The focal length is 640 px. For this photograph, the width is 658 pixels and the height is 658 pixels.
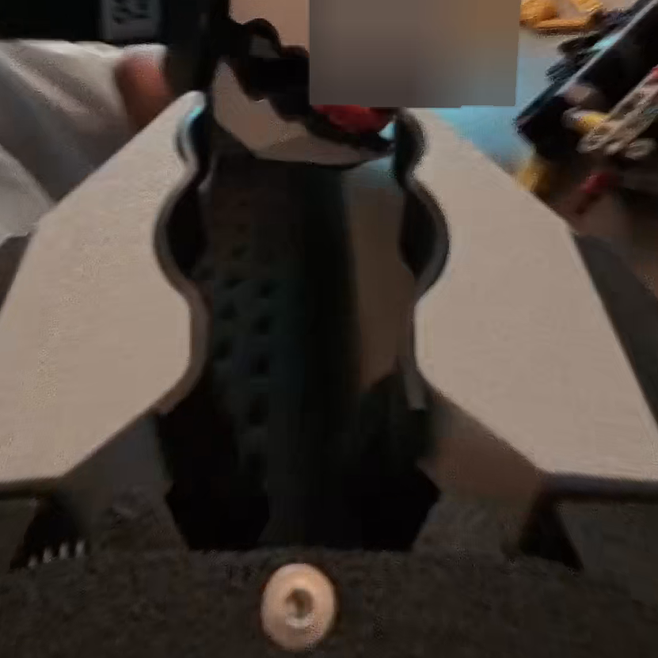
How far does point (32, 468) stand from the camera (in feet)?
0.224

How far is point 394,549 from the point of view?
7.98 inches

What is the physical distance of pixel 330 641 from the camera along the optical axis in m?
0.056

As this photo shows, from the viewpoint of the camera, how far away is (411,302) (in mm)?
253

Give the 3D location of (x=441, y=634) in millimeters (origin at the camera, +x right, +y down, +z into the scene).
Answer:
(8, 21, 56)

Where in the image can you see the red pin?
[352,117]

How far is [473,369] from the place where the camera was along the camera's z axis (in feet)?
0.253

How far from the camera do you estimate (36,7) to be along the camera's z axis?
21.3cm

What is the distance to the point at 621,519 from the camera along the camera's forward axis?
0.218 ft

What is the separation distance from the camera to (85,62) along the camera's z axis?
0.399 metres
